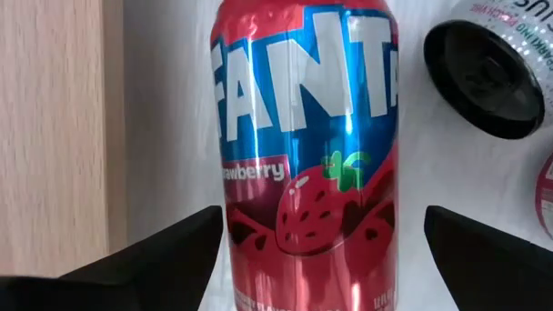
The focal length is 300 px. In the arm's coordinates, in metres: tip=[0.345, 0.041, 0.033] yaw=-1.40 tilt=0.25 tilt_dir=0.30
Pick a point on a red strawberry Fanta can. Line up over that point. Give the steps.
Red strawberry Fanta can: at (305, 164)
Spot straight below the gripper: (320, 218)
Gap right in the image ≈ -0.005 m
Gap up in the image ≈ 0.022 m
Image right, in the arm's axes = (cos(yaw), sin(yaw)) = (cos(-1.40), sin(-1.40)) = (0.170, -0.985)
Image up, in the arm's axes = (-sin(yaw), cos(yaw)) = (0.985, 0.170)
Move = gap right * image right + gap up * image up = -0.005 * (0.170, -0.985) + 0.022 * (0.985, 0.170) = (0.021, 0.009) m
New position = tip + move = (0.345, 0.041) + (0.021, 0.009) = (0.366, 0.050) m
Distance to move = sqrt(0.021^2 + 0.009^2) = 0.023 m
Lined up already (within 0.02 m)? 0.023 >= 0.02, so no
